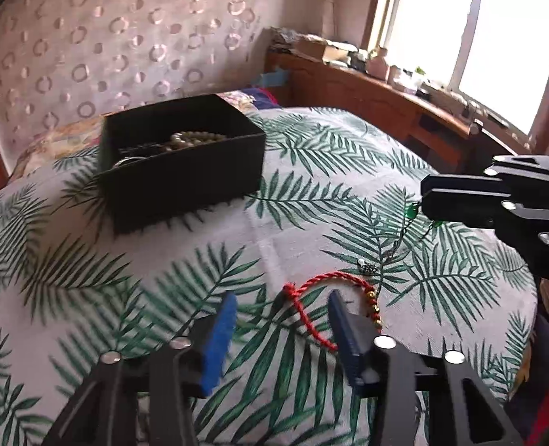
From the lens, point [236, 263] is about 0.159 m away.
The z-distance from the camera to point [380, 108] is 1.195 m.
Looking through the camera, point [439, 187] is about 0.115 m away.
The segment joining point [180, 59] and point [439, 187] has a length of 2.088 m.
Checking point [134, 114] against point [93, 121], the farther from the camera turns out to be point [93, 121].
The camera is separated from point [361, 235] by 0.193 m.
